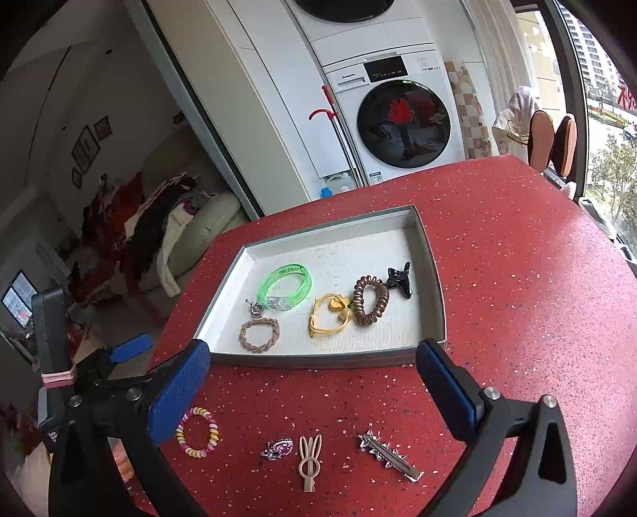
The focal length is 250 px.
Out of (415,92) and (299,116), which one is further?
(299,116)

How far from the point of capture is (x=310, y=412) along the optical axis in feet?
0.661

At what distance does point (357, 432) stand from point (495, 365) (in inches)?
5.23

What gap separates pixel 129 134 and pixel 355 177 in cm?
232.6

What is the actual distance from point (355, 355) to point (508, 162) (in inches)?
19.52

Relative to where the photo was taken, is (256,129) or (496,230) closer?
(496,230)

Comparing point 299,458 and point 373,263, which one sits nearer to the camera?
point 299,458

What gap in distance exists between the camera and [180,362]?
0.085 m

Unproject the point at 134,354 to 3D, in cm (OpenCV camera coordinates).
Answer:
(-19.5, 9.1, 20.7)

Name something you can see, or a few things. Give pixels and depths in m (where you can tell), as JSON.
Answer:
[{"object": "braided tie", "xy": [258, 334]}, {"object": "pastel spiral bracelet", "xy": [198, 431]}, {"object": "beige hairpin", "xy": [310, 461], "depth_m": 0.161}, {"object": "tray", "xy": [318, 360], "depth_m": 0.211}, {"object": "silver brooch", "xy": [277, 449], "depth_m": 0.171}, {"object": "spiked silver clip", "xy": [388, 455], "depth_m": 0.141}]

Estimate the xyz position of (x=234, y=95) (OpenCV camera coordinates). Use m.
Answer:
(-0.328, -0.753, 0.809)

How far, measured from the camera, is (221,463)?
7.18 inches

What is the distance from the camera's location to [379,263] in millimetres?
303

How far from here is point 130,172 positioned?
78.09 inches

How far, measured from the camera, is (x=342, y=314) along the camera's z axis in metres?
0.254

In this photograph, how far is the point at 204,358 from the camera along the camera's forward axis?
102mm

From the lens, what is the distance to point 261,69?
2.989ft

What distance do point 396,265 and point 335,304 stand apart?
0.296 ft
